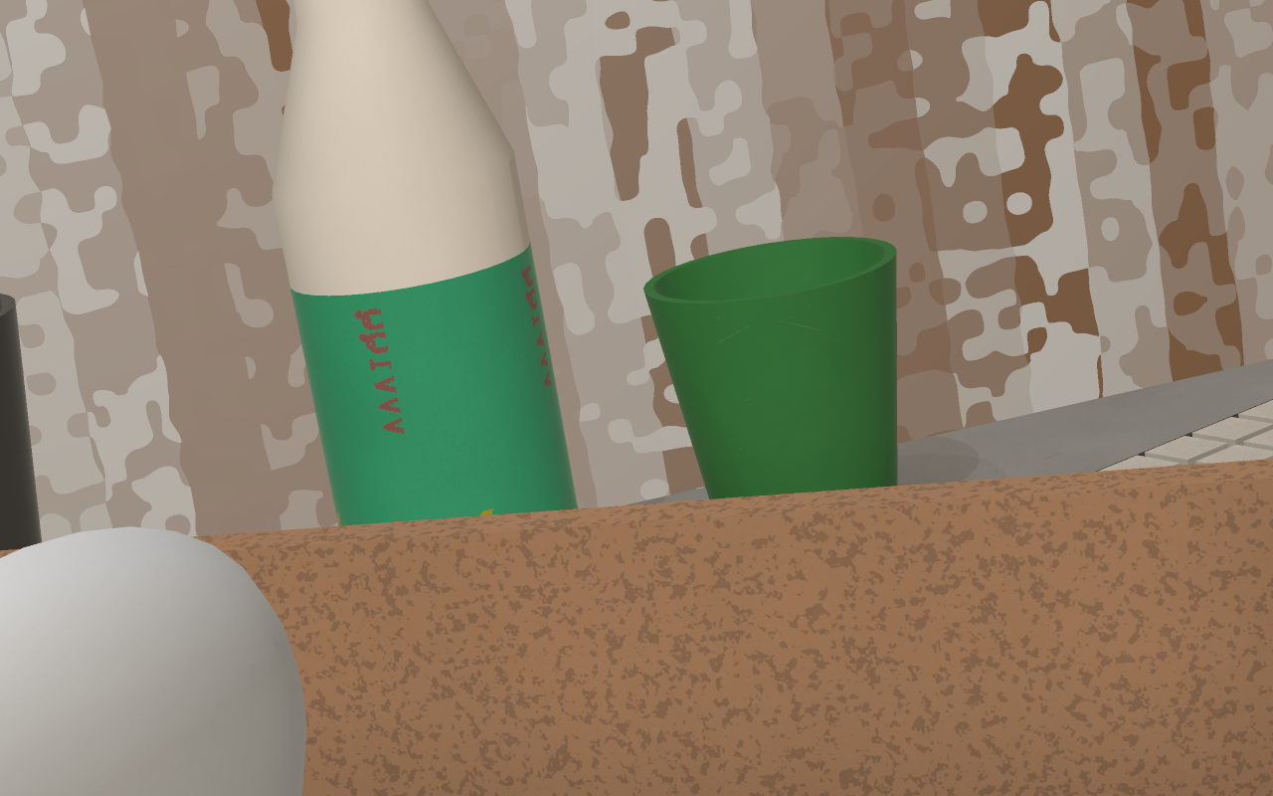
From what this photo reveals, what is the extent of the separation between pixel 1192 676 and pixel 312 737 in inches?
7.61

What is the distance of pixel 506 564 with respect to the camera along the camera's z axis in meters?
0.557

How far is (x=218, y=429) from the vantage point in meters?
1.073

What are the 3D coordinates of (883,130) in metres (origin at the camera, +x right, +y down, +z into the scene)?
(0.104, -0.113, 1.108)

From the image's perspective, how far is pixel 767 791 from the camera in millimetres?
555

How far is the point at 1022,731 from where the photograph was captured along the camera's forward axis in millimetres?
535

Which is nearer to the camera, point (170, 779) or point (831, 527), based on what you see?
point (170, 779)

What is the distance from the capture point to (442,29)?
2.072 feet

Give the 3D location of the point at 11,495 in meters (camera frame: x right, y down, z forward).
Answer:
(-0.170, 0.026, 0.713)

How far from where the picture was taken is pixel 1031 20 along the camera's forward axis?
3.649 feet

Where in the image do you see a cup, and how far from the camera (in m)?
(785, 363), 0.714 m

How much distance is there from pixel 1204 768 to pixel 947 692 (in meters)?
0.053

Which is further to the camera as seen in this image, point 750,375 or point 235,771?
point 750,375

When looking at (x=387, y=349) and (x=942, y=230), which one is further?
(x=942, y=230)

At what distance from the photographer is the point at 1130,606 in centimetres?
52.1

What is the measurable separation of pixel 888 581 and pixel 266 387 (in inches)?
22.76

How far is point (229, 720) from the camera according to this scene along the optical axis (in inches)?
14.18

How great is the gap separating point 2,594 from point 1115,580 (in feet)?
0.832
